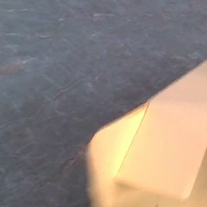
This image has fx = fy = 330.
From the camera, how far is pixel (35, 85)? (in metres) Depth: 0.296 m.
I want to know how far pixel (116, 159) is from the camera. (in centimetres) About 15.0 cm from the camera.
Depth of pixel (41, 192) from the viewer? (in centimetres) The camera is 22.6 cm from pixel (41, 192).
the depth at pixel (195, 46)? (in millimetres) Looks like 464 mm.
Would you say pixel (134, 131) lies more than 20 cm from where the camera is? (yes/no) no
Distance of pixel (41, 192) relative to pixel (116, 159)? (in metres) I'd say 0.097 m.
